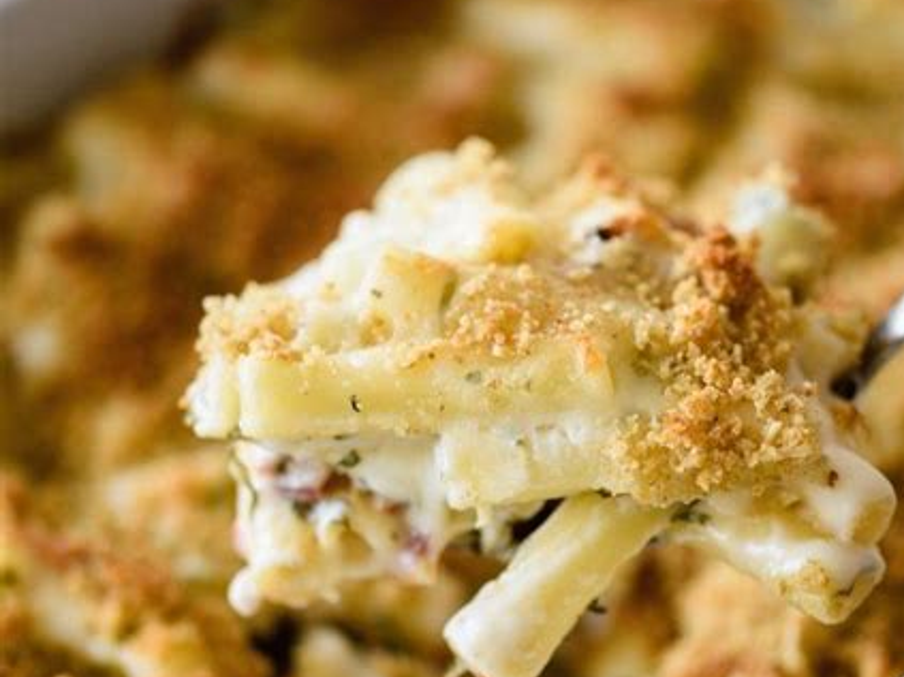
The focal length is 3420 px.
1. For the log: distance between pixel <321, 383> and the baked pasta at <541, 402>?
0.025 metres.
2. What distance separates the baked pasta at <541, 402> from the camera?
0.385 metres.
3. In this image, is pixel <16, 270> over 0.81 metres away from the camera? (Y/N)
N.
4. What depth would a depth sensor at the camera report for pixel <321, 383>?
0.388 metres.
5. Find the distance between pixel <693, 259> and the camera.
0.404 metres.
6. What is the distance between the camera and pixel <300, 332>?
0.397 metres.
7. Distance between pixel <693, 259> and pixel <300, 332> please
0.047 metres.
